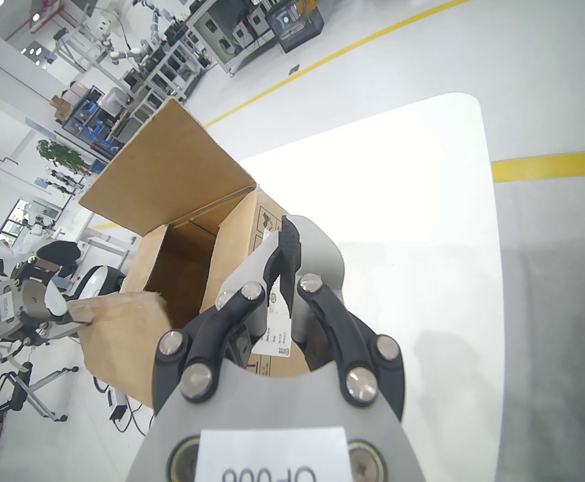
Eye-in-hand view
Does the spot at pixel column 349, row 34 sit beyond the 1.1 meters mark from the camera? Write 1 for yes and 0 for no.
1

Does the spot at pixel column 276, row 85 sit beyond the 6 meters mark from the camera? Write 1 for yes and 0 for no.
0

Does the spot at pixel column 144, row 72 sit beyond the 2 meters mark from the camera? Write 1 for yes and 0 for no.
1

Does the spot at pixel column 431, row 369 sit beyond the 0.4 meters mark from the camera? Write 1 for yes and 0 for no.
0

Does the spot at pixel column 208, row 43 sit beyond the 5 meters mark from the camera? Write 1 for yes and 0 for no.
0

Does the spot at pixel column 214, row 426 sit beyond the 0.083 meters mark from the camera? Write 1 for yes and 0 for no.
0

